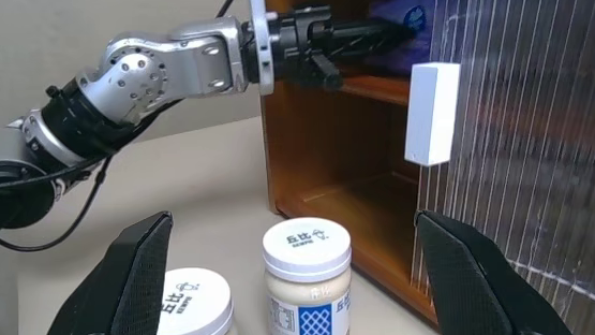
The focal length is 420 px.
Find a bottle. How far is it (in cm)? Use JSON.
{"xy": [307, 250], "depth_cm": 25.3}
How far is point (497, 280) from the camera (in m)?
0.076
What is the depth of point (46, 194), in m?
0.327
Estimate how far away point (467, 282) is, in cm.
8.2
